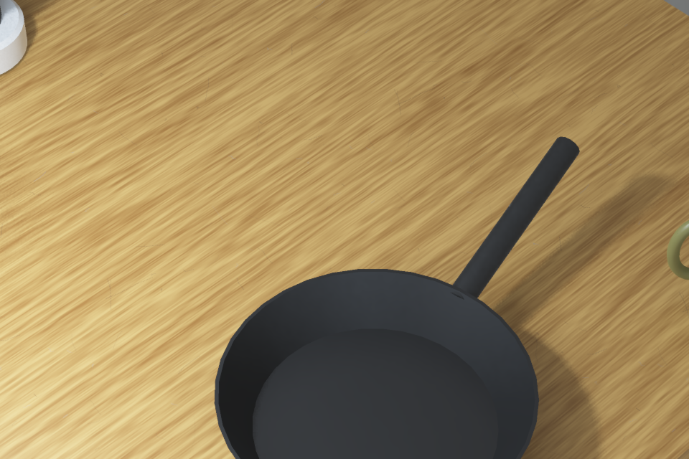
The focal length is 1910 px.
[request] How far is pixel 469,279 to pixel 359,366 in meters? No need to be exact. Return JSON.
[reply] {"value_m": 0.1}
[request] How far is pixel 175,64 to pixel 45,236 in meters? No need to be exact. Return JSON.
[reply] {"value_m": 0.2}
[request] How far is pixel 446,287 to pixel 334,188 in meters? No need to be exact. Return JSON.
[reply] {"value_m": 0.2}
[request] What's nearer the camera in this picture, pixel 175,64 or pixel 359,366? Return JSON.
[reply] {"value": "pixel 359,366"}
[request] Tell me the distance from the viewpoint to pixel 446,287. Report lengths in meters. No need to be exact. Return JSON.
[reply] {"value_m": 1.5}
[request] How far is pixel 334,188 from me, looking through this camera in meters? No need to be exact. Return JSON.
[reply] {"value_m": 1.6}
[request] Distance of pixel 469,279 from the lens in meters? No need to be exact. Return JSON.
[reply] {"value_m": 1.5}
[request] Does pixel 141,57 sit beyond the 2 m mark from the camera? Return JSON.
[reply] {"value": false}
